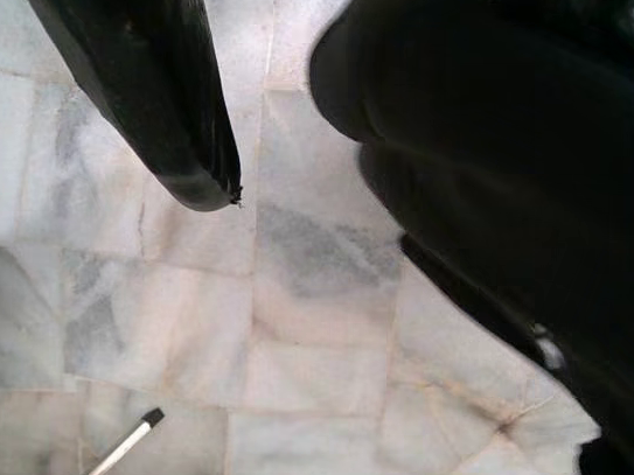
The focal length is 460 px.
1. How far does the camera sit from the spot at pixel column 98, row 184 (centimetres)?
About 78.7 centimetres from the camera.
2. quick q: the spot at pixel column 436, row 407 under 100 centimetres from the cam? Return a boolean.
true
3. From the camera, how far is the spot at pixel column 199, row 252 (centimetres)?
About 80.2 centimetres.
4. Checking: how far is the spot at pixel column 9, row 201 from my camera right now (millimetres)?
Its depth is about 812 millimetres.
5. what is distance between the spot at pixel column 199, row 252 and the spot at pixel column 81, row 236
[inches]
Somewhere around 8.6 inches.
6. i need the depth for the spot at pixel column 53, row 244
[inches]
32.6 inches from the camera.
